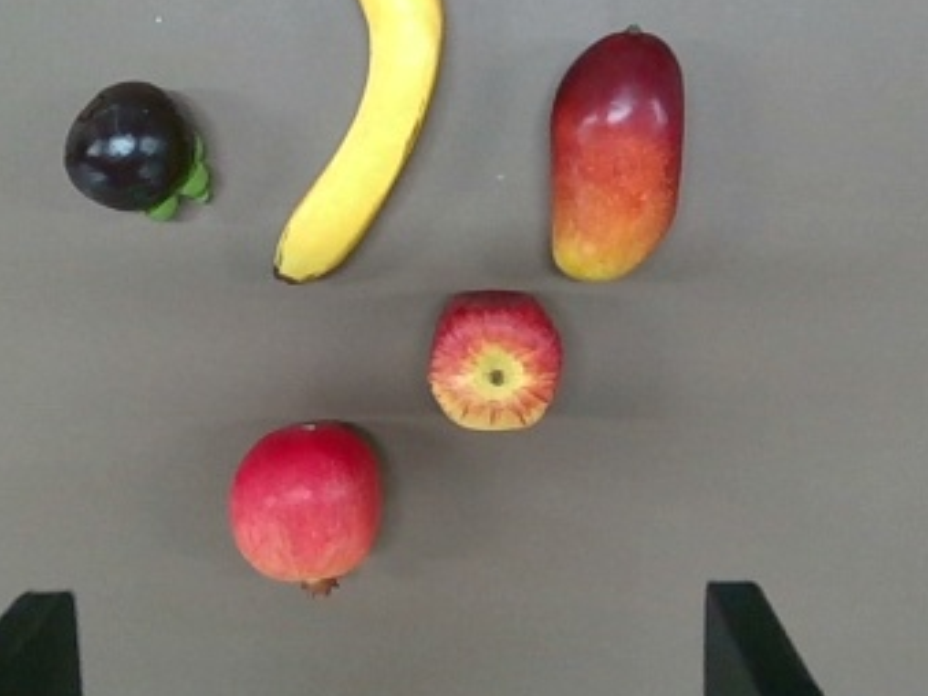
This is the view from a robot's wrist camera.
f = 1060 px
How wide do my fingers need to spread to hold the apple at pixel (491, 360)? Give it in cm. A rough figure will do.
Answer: It's about 6 centimeters across.
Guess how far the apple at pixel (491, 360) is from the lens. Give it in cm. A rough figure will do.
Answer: It's 50 centimeters away.
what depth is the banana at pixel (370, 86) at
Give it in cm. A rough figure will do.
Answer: The depth is 50 centimeters.
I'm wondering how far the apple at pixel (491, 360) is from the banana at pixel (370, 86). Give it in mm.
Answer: Roughly 141 millimeters.
